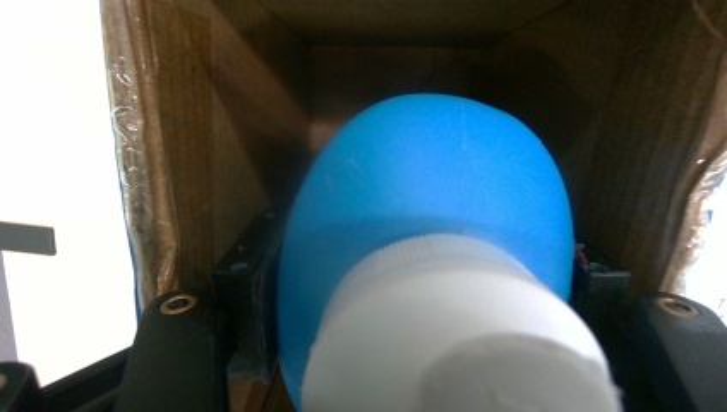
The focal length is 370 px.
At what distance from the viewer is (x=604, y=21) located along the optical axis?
0.263 feet

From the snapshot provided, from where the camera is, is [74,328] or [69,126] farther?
[74,328]

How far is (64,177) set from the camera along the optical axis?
0.834 feet

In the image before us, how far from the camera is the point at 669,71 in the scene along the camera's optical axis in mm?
69

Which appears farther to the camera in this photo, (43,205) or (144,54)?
(43,205)

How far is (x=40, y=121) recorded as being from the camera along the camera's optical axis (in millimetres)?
245

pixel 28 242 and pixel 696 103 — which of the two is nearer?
pixel 696 103

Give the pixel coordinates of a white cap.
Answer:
[455, 342]

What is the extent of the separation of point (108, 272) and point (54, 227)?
0.049 meters

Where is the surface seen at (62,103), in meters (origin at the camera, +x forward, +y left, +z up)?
(0.241, 0.197, 0.067)

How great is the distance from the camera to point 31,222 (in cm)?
26.4

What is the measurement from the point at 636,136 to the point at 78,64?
29.4 cm

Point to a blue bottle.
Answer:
[429, 187]

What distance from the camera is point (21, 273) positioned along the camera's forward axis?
275 mm

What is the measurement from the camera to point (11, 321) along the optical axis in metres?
0.286

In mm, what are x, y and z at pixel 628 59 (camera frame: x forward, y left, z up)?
(80, -57, 32)

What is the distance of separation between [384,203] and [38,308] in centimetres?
34.1

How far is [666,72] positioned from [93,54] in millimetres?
286

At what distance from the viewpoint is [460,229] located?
6.8 cm
